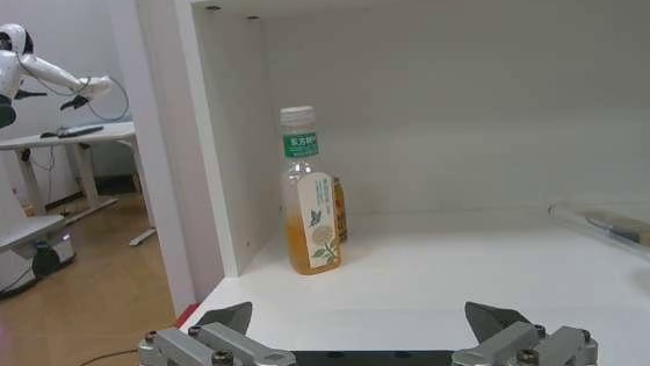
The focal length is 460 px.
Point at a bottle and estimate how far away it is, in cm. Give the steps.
Position in the image: (307, 187)
Opposite edges: (298, 106), (316, 273)
Span in the image = sqrt((316 - 298)^2 + (273 - 106)^2) = 168 px
Real span ≈ 20.4 cm
Distance from the camera = focal length * real span / span in the image = 460 * 20.4 / 168 = 55.9 cm
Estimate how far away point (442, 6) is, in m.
0.67
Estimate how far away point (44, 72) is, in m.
2.59
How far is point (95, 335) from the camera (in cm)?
196.6
